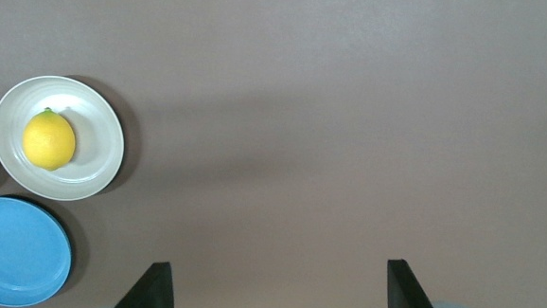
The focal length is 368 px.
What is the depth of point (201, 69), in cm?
56.5
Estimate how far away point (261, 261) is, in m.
0.636
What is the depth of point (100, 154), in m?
0.581
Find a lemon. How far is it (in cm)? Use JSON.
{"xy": [49, 139], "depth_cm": 51.8}
